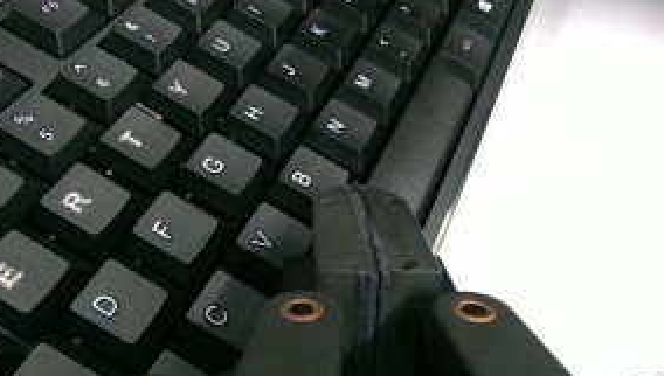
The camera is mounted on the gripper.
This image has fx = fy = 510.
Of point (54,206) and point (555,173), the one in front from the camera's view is point (54,206).
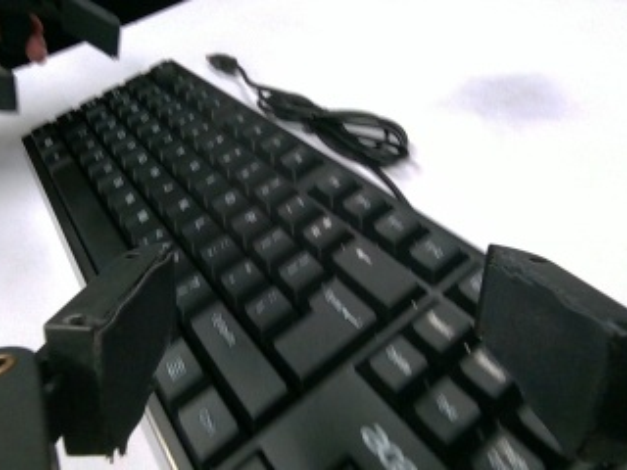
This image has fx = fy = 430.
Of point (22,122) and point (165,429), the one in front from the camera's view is point (165,429).
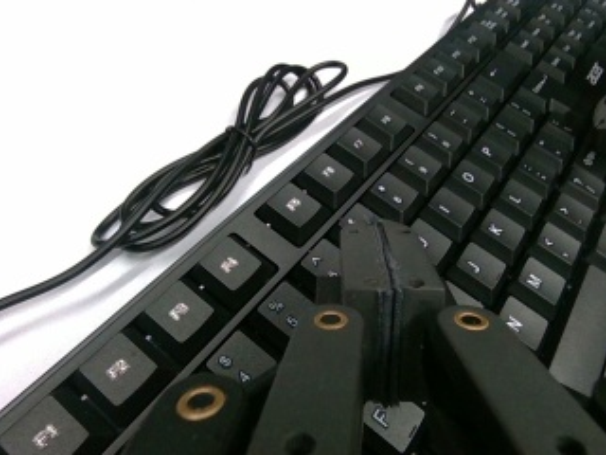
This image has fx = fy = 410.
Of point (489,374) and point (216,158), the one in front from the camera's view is point (489,374).
